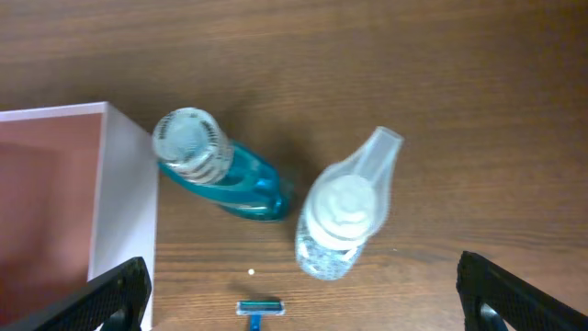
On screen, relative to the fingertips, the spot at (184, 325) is lower.
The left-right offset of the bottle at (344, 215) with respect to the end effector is 24 mm right.
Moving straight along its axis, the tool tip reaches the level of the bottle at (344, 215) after 42 mm.
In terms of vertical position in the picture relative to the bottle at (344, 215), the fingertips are further down.
